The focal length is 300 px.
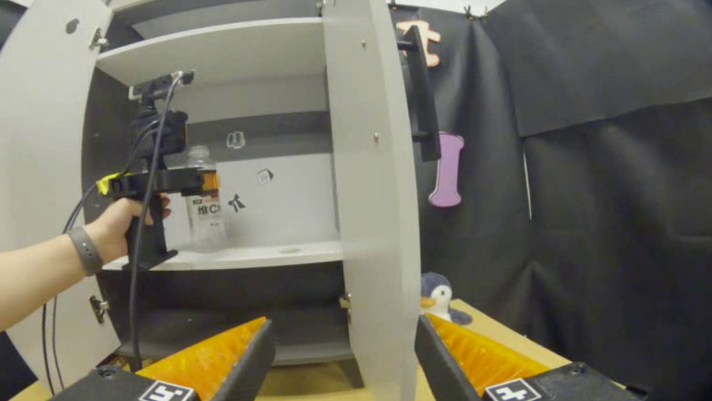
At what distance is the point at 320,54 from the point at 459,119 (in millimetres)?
707

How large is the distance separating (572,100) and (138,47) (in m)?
1.191

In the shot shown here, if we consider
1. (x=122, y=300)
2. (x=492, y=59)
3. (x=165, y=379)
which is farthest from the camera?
(x=492, y=59)

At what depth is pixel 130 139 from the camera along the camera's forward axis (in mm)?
542

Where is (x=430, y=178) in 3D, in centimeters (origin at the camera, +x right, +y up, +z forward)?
(27.7, 9.1, 106.6)

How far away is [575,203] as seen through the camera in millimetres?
844

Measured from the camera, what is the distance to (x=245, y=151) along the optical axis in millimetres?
669

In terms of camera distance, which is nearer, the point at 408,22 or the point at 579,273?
the point at 579,273

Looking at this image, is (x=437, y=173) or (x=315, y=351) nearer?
(x=315, y=351)

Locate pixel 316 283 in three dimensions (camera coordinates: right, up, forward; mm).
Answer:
(-101, -243, 736)

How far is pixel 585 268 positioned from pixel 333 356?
93.5 cm

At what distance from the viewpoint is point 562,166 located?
883 mm

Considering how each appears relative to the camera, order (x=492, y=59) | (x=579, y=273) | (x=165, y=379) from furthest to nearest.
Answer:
1. (x=492, y=59)
2. (x=579, y=273)
3. (x=165, y=379)

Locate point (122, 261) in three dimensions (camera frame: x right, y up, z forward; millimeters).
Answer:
(-403, -121, 385)

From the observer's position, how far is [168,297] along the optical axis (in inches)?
25.24

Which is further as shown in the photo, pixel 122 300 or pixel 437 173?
pixel 437 173

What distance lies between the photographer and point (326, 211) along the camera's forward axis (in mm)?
716

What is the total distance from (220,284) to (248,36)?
672mm

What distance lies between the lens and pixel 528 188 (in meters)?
1.092

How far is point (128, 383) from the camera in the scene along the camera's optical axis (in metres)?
0.057

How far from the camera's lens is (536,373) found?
76mm

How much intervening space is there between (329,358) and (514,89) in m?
1.240

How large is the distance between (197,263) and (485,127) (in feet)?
3.662
